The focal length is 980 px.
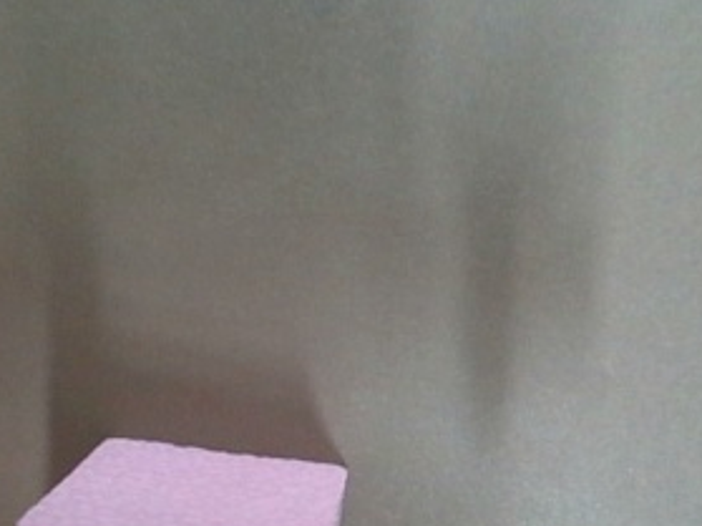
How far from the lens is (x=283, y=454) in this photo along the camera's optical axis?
0.233m

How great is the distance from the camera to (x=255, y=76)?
224mm

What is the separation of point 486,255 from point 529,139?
0.027m

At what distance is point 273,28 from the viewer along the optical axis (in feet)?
0.729

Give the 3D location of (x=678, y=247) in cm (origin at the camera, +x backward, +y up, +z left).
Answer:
(-22.2, 0.3, -7.5)

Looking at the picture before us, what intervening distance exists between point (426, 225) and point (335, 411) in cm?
4.9

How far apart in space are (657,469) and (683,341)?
0.032 meters

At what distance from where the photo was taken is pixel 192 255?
229 mm

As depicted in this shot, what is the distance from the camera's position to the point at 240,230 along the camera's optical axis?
0.228 metres

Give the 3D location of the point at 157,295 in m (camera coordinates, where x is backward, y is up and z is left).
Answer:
(-0.230, -0.008, 0.045)

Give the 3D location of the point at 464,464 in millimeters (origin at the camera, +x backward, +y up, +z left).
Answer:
(-231, -49, -27)

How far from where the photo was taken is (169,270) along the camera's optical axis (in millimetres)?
229

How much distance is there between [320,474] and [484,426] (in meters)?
0.041

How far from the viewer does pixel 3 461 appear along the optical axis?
9.35 inches

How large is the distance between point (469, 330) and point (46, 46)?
113 millimetres

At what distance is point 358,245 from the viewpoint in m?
0.226

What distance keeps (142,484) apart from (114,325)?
0.046m

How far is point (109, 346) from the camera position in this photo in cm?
23.2
